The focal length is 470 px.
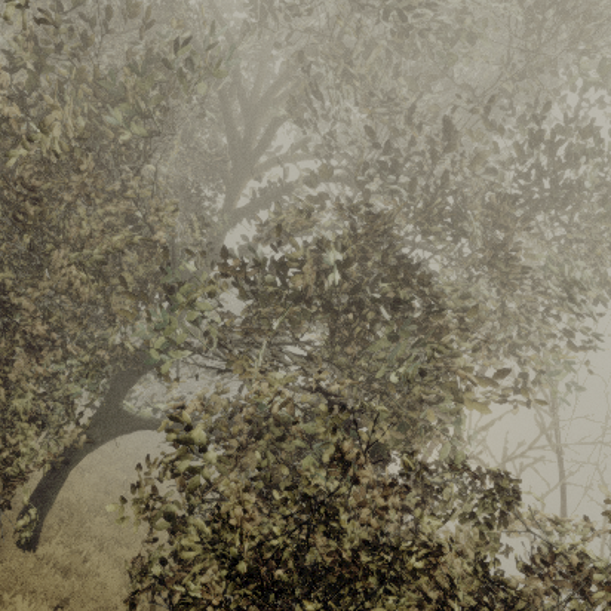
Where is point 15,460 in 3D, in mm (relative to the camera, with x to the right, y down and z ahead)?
(-3779, 2007, 5828)

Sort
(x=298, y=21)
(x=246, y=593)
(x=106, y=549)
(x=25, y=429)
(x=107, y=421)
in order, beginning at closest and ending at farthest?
(x=246, y=593) < (x=25, y=429) < (x=107, y=421) < (x=106, y=549) < (x=298, y=21)

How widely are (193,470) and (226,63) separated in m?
4.00

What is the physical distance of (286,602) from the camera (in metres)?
3.30

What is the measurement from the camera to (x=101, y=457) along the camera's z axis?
16364 mm

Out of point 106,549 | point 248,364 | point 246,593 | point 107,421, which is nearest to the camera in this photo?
point 246,593

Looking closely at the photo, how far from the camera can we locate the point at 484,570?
11.1 ft

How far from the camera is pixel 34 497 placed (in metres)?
7.91

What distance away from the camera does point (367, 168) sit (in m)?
7.05

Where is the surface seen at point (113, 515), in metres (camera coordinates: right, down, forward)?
(-4.58, 4.94, 10.93)

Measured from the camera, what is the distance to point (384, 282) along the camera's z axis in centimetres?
529

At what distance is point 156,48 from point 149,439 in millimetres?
23950

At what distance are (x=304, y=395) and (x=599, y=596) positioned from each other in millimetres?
2723

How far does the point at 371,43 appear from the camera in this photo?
7977 mm

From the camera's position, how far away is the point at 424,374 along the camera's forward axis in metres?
4.11

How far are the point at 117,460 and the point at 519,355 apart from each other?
16569 millimetres

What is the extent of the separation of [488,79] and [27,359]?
10936mm

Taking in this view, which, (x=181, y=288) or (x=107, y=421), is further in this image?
(x=107, y=421)

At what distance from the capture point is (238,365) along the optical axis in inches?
215

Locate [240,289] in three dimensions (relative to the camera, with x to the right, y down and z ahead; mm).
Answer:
(-783, -193, 5509)

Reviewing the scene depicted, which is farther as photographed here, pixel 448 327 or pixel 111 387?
pixel 111 387

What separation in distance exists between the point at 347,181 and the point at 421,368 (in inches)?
243

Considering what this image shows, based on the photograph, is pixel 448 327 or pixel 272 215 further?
pixel 272 215
